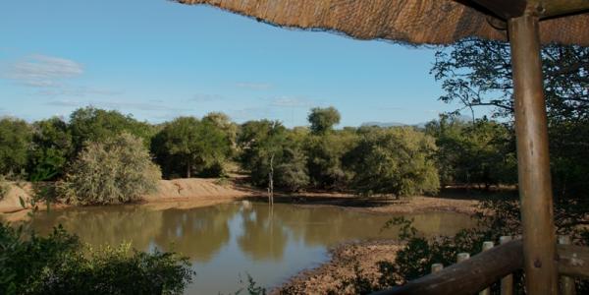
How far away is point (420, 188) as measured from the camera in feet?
75.4

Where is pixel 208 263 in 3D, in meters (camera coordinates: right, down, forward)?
(-2.46, 3.30, 13.21)

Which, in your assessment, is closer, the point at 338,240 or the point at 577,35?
the point at 577,35

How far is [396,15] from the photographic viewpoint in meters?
1.82

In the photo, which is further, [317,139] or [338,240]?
[317,139]

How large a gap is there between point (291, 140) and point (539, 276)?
2895cm

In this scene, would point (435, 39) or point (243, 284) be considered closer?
point (435, 39)

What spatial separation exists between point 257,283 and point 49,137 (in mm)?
20477

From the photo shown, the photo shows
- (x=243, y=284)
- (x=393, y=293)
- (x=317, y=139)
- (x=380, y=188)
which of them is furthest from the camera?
(x=317, y=139)

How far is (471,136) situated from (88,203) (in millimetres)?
22598

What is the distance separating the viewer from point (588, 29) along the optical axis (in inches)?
92.0

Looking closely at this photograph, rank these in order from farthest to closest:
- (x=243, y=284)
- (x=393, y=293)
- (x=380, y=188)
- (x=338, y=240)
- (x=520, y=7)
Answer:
(x=380, y=188)
(x=338, y=240)
(x=243, y=284)
(x=520, y=7)
(x=393, y=293)

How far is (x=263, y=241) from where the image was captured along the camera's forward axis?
16391 mm

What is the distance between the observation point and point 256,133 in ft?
102

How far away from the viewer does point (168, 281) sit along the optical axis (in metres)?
6.88

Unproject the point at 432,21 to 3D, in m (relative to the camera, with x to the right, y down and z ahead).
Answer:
(0.58, -0.53, 1.94)

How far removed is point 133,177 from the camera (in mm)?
24234

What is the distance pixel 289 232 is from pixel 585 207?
14.5 meters

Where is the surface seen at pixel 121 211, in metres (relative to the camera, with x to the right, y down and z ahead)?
(-8.43, 3.13, 22.47)

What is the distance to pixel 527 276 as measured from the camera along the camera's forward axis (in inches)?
69.6

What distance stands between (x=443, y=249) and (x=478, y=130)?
147 centimetres

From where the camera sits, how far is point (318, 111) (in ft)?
136

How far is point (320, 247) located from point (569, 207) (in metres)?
12.0
